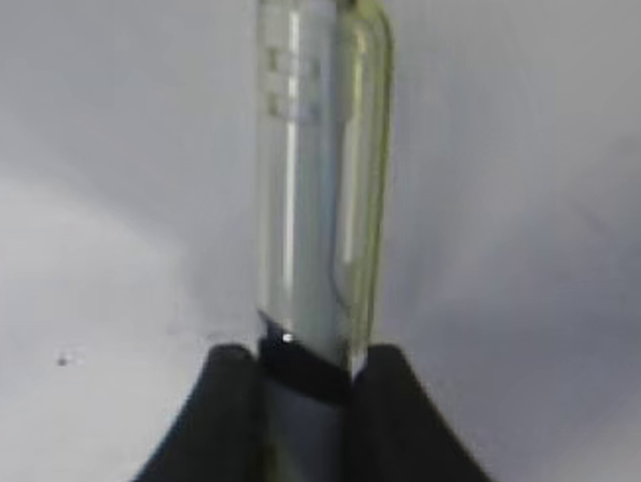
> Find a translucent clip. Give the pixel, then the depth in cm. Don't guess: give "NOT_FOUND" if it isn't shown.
[317, 187], 11 centimetres
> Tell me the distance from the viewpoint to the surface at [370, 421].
10 centimetres
